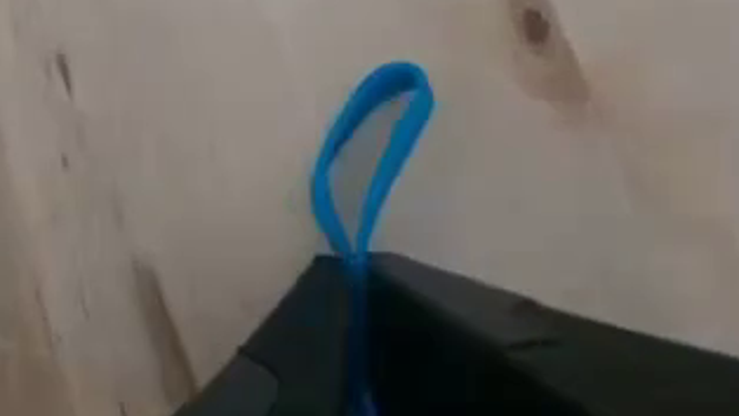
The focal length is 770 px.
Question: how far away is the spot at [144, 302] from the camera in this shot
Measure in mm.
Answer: 83 millimeters

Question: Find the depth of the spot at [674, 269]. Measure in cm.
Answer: 10 centimeters

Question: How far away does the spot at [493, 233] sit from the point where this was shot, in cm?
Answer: 9 centimeters

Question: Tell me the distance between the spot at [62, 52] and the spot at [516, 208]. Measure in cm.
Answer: 6 centimeters

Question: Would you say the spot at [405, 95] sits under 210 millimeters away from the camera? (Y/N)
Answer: Y

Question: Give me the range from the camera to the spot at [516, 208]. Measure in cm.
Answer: 9 centimeters

